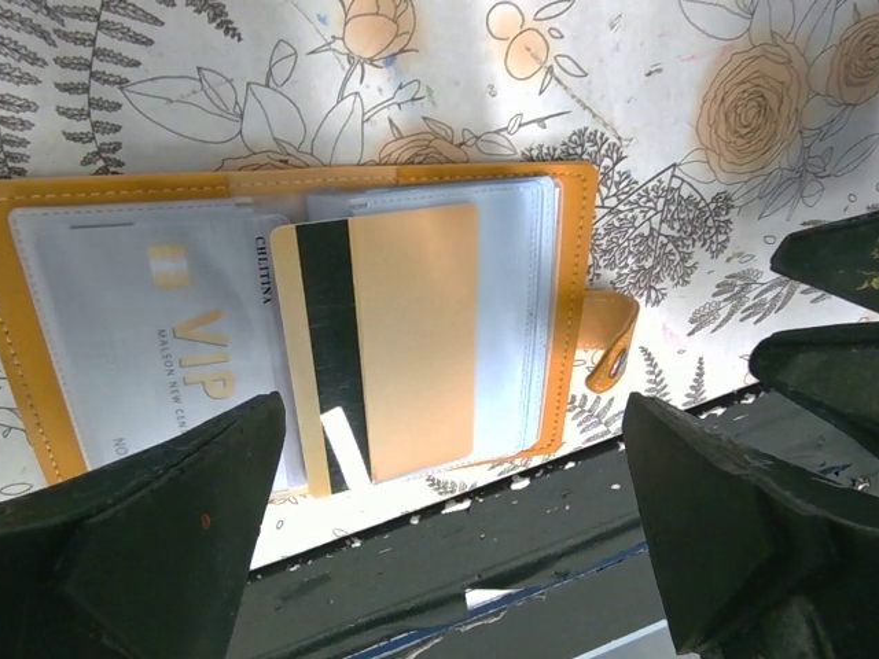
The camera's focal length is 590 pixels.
Work out how far the floral table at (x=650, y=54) is from the camera's viewpoint.
=> 16.3 cm
What distance separates the pale card at (x=155, y=345) from the camera?
=> 16.0 cm
What's the grasp width for the gold card at (x=409, y=330)?
=> 5.6 cm
